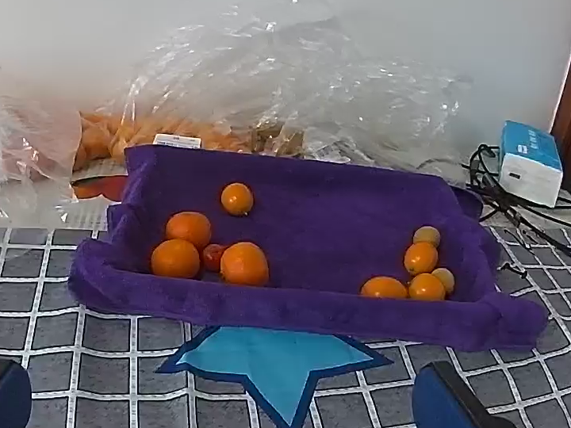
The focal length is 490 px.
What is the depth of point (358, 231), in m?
0.48
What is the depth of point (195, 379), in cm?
33.7
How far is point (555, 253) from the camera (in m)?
0.47
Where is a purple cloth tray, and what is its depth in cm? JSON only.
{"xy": [329, 227], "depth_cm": 48.2}
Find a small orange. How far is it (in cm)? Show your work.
Location: (174, 259)
Edges: (151, 256), (200, 260)
Span in pixels = √((200 - 151)² + (260 - 256)²) = 49 px
Physical span ≈ 4.0 cm
Depth = focal length · physical span / span in pixels = 490 · 4.0 / 49 = 40.0 cm
